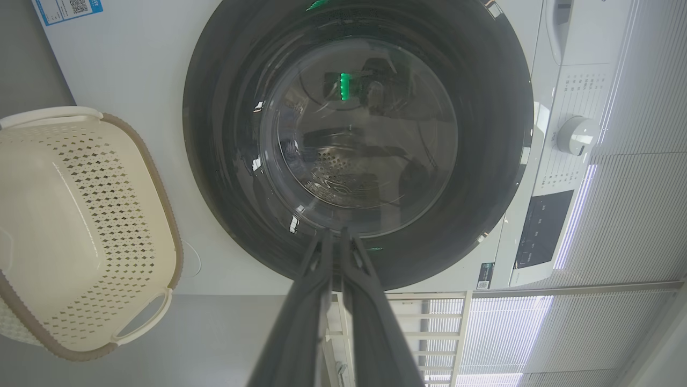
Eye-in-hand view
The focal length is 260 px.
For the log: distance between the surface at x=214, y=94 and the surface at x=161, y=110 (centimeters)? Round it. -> 11 cm.
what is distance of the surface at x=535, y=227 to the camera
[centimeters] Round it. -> 48 cm.
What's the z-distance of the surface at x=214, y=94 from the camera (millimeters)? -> 346 mm.
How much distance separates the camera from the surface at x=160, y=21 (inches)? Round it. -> 13 in.
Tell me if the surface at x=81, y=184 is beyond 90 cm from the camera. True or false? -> False.
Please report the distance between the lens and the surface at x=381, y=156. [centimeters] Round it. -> 41 cm.
